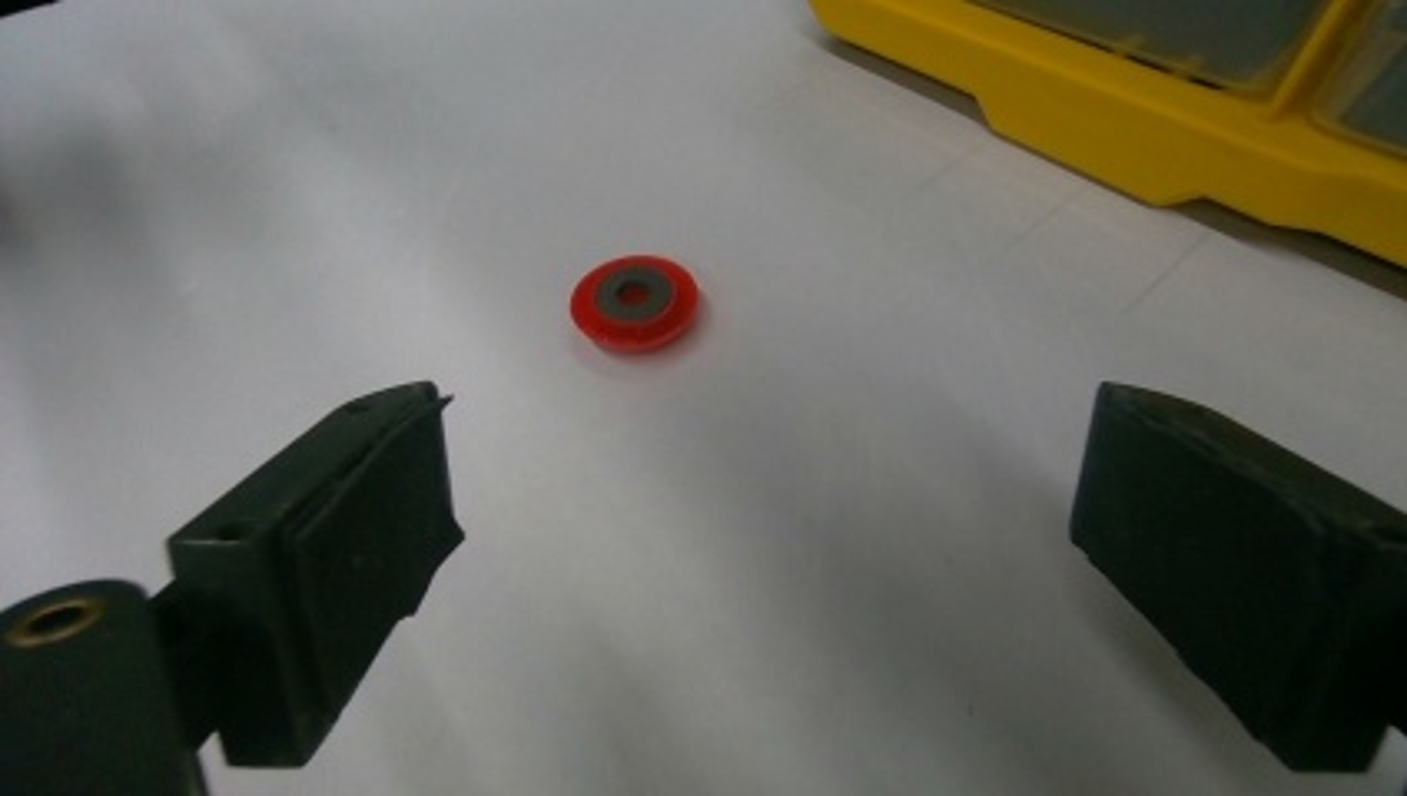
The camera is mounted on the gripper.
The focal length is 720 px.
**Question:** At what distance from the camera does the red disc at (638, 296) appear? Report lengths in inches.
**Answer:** 6.6 inches.

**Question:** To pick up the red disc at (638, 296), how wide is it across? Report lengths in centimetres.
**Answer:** 2.9 centimetres.

